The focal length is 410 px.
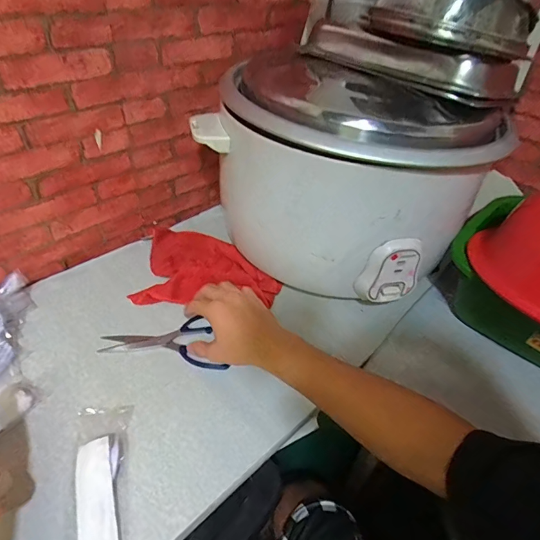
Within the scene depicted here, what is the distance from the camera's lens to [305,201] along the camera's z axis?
529 millimetres

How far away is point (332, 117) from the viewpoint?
48.8cm

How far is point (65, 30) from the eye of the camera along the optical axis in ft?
1.66

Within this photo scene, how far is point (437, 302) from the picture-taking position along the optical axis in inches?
26.86

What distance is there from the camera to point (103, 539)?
1.273 feet

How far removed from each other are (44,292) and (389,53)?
61.5cm

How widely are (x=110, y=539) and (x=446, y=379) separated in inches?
18.05

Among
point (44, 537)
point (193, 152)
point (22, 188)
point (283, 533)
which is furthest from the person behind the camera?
point (193, 152)

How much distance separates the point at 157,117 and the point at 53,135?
0.16m

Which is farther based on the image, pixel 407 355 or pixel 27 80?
pixel 407 355

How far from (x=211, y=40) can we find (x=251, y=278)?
386mm

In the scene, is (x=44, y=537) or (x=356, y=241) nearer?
(x=44, y=537)

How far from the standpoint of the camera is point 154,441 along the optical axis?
0.47m

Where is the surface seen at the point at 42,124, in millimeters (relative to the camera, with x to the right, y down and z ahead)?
(-302, -193, 542)

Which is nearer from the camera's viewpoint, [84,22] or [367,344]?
[84,22]

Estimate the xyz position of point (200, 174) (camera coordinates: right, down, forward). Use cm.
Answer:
(-13.3, -18.2, 77.8)

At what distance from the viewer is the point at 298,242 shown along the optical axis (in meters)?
0.57

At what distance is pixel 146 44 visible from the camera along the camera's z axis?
1.918ft

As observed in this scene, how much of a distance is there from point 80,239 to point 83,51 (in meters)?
0.28

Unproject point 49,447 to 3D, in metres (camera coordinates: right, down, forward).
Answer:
(-0.244, 0.197, 0.454)

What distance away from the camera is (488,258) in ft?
1.88

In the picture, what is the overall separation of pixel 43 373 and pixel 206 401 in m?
0.21

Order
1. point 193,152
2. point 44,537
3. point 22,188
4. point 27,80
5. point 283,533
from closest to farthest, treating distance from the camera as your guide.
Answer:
point 44,537 < point 27,80 < point 22,188 < point 283,533 < point 193,152
